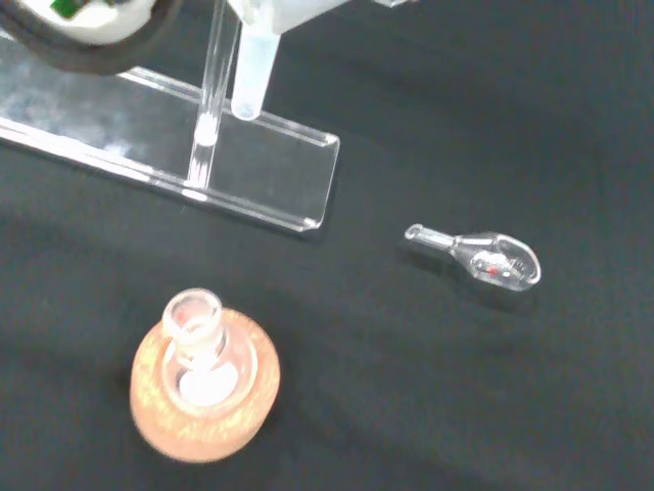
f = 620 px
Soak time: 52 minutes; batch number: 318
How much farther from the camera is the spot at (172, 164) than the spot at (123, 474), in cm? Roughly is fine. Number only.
12
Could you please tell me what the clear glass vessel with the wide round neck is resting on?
It is resting on a rounded, wood-coloured base.
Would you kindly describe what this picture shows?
Several pieces of clear laboratory-style ware are set out on a dark cloth, including a small glass flask lying on its side, a glass vessel on a wooden base, and part of a transparent stand with a translucent tapered piece above it.
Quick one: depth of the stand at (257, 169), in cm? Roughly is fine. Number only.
47
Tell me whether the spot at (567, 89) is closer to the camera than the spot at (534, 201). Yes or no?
no
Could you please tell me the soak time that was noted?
The noted soak time is 52 minutes.
